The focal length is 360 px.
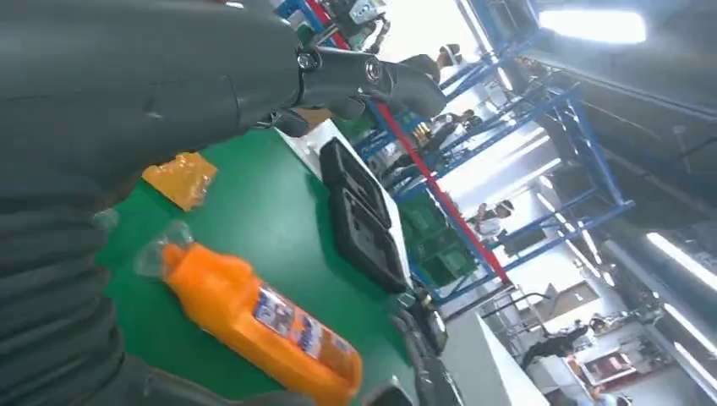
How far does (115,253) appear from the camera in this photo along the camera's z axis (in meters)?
0.333

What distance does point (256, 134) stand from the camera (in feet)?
2.372

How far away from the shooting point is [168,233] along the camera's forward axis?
38.0cm

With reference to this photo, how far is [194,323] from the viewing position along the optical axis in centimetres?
35.9

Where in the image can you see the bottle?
[263, 317]

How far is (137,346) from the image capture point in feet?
0.996

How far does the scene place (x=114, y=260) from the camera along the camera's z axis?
0.328m

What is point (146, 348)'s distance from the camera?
0.308m
